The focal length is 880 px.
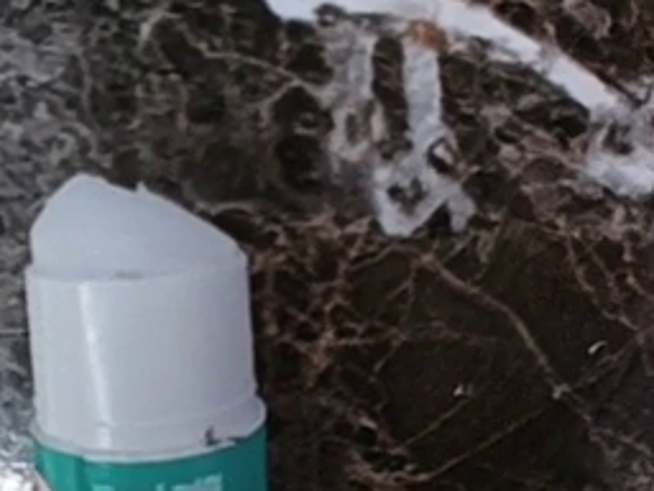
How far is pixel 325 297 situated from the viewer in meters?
0.095

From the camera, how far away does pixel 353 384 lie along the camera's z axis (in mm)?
97

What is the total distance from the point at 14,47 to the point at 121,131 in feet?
0.051

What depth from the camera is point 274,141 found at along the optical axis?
9.2 cm

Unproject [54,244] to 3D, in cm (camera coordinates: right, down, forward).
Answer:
(-2.5, 0.0, 7.7)

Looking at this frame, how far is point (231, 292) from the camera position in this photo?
7.8cm

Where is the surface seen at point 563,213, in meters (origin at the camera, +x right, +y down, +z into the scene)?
(0.026, -0.003, 0.094)

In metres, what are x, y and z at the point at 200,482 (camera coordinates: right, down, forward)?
(-0.011, 0.021, 0.076)

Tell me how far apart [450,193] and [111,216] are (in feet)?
0.120

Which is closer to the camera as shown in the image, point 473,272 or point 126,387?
point 126,387

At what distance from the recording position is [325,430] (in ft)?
0.319

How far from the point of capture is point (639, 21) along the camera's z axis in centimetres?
9.1

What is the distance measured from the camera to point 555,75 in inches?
3.62

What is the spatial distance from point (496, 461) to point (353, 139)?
4.0 cm

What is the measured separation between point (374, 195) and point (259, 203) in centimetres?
1.2

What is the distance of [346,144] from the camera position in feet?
0.304

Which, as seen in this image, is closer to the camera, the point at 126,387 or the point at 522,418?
the point at 126,387

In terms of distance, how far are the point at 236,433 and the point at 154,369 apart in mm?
10

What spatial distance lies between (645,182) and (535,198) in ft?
0.043

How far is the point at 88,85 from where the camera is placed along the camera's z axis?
9.1 centimetres
